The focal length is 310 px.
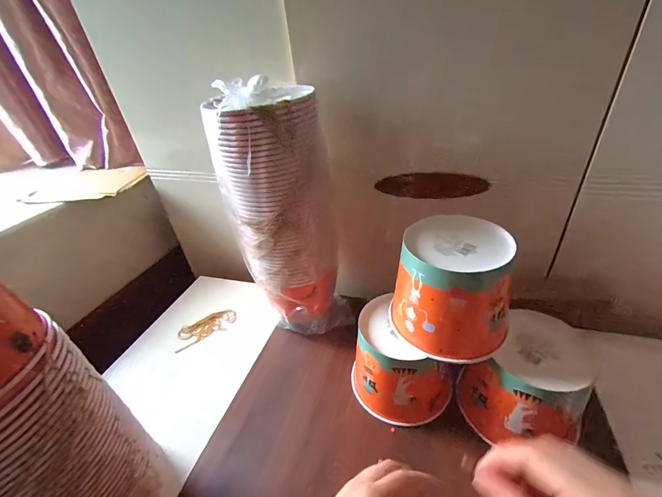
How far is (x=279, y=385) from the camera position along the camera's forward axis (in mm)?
544

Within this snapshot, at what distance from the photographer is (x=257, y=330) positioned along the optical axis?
28.45 inches

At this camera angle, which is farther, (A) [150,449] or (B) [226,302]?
(B) [226,302]

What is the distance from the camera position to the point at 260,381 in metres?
0.550

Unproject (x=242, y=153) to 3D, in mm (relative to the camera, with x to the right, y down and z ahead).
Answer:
(-123, -131, 430)

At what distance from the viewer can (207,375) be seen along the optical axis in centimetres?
67.0

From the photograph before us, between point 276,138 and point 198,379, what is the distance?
531 mm

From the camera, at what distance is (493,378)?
1.373ft

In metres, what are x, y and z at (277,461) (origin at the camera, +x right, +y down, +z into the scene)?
(-0.079, 0.311, 0.453)

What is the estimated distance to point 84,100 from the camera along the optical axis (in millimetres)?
1170

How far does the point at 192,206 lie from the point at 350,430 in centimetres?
78.9

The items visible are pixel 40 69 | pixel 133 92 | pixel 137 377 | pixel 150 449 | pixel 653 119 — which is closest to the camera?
pixel 150 449

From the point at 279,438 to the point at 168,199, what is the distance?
764mm

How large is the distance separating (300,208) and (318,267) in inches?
4.94

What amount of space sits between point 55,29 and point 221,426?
4.009 feet

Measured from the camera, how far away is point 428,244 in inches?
15.93

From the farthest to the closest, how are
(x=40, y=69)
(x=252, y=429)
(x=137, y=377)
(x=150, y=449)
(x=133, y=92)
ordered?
(x=40, y=69)
(x=133, y=92)
(x=137, y=377)
(x=252, y=429)
(x=150, y=449)

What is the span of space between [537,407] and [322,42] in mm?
657

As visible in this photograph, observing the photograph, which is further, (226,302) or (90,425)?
(226,302)

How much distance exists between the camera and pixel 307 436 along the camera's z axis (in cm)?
47.5

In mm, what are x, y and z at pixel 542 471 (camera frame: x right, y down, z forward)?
(109, 115, 161)

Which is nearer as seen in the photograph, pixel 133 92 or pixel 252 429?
pixel 252 429

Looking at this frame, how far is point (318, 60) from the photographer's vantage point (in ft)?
1.911
